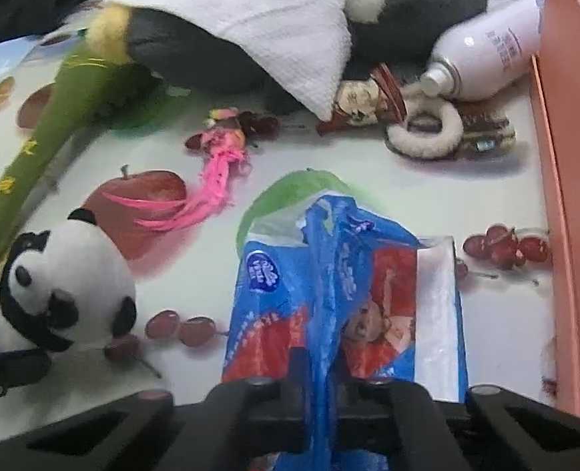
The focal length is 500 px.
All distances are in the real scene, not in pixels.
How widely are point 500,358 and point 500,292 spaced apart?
39 mm

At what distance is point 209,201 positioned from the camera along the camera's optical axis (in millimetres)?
311

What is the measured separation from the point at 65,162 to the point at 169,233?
147mm

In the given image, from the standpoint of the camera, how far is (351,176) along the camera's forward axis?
315 millimetres

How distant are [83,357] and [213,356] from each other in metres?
0.08

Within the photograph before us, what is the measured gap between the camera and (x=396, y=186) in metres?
0.30

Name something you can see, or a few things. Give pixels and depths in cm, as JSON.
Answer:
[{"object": "fruit-print cloth", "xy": [371, 174], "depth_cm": 31.3}, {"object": "blue tissue pack", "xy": [344, 294], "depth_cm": 14.6}]

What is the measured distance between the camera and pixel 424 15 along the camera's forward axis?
13.05 inches

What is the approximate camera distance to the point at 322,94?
32.3 centimetres

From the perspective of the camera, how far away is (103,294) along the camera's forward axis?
20.7 cm

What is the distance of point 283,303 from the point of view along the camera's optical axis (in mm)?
150

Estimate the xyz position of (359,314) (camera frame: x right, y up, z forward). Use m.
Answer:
(0.021, -0.024, 0.147)

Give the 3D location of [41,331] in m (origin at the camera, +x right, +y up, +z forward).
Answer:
(-0.115, -0.044, 0.205)

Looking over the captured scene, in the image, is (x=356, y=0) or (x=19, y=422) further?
(x=356, y=0)

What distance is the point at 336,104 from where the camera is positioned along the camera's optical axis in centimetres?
33.3

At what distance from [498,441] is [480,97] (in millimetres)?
317

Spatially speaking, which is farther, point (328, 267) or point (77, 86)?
point (77, 86)
